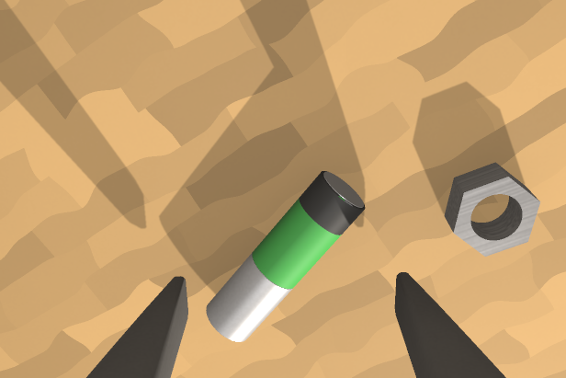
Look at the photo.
- Guess how far the nut is from the lens. Roughly is fine. Reply in plain English.
- Looks like 160 mm.
- What 3D move, in the hand's own frame, puts the fingertips on the battery? Roughly is fine. Reply in plain English.
- 2 mm to the left, 13 mm up and 4 mm back, relative to the hand.
- How far is it, along the gripper's heading, from the fingertips to pixel (68, 61)? Roughly is fine. Reply in plain English.
- That'd be 9 mm.
- How far left/right must the TCP travel to sit in line with the nut? Roughly is fine. Reply in plain English.
- Just about 53 mm to the right.
